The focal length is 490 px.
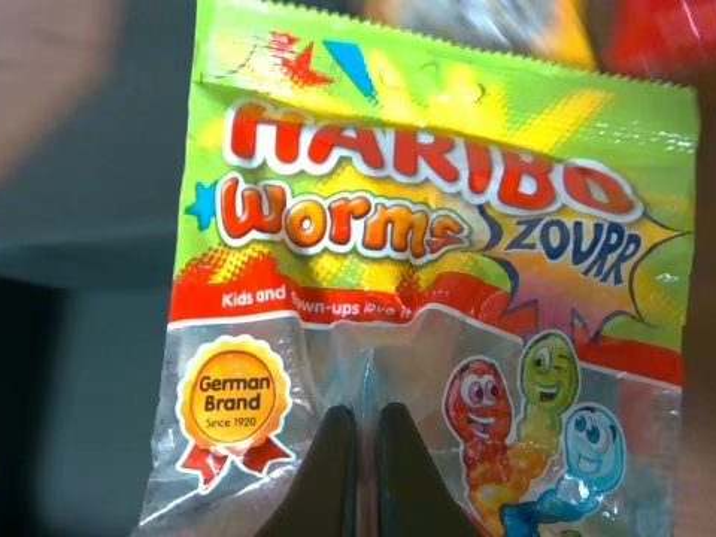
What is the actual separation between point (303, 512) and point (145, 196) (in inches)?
7.22

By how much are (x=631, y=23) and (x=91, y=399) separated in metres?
0.35

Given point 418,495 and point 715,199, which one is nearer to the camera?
point 418,495

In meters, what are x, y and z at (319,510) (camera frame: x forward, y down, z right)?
(0.061, 0.031, -0.005)

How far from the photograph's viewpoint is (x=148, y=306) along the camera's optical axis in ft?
0.94

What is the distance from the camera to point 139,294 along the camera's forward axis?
0.29 meters

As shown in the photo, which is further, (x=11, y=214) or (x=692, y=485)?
(x=11, y=214)

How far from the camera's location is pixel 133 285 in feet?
0.93

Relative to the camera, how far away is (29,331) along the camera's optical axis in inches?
11.02

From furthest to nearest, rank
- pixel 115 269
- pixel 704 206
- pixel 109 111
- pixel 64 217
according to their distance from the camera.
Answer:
pixel 109 111
pixel 115 269
pixel 64 217
pixel 704 206

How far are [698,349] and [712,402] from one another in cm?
2.0

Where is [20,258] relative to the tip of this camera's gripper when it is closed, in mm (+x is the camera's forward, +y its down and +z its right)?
(145, -39, -169)

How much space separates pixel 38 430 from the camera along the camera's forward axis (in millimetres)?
283

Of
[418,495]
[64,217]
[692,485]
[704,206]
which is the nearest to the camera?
[418,495]

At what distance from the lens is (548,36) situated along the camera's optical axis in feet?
0.75

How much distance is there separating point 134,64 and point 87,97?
0.161 ft

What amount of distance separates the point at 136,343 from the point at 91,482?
0.08m

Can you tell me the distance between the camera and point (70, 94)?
373mm

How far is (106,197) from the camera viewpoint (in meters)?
0.22

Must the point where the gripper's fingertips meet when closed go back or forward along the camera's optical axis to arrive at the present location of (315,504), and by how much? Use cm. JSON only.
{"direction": "back", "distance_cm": 3.3}

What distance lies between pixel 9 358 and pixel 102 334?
4.8 cm

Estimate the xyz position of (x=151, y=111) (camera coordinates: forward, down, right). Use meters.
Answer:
(0.277, -0.091, -0.119)

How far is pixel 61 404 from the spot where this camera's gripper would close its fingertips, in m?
0.27

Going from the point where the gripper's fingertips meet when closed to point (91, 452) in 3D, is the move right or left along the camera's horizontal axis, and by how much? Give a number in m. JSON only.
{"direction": "left", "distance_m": 0.153}

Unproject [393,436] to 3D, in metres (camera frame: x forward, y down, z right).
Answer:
(0.079, 0.027, 0.006)

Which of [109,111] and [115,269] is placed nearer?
[115,269]

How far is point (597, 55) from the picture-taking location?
0.23 meters
